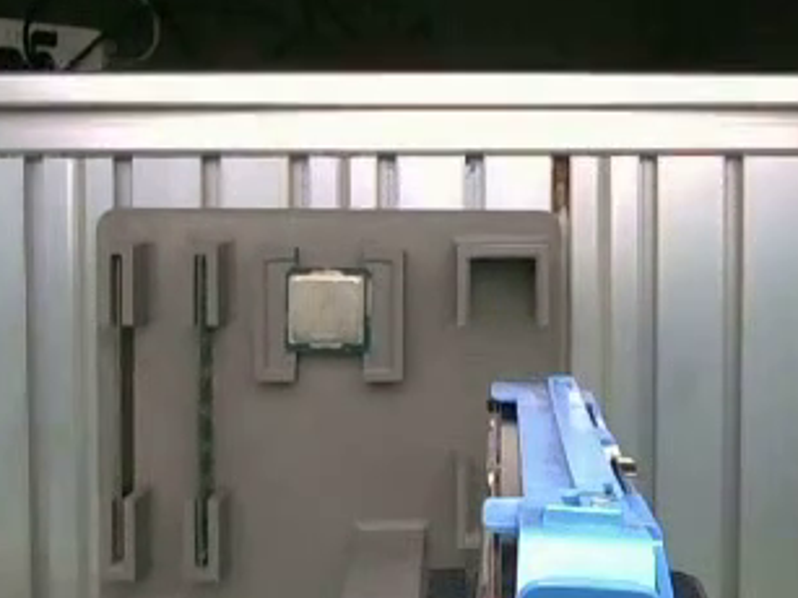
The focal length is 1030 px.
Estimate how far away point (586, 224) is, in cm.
47.6
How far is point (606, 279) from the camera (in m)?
0.477
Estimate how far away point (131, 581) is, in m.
0.454
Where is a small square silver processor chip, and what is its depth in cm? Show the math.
Pixel: (326, 297)
Edges: (287, 310), (367, 310)
Size in pixels = 367 - 287 = 80 px
True size ≈ 3.5 cm
Distance from the camera = focal length · true size / size in pixels = 1030 · 3.5 / 80 = 45.1 cm
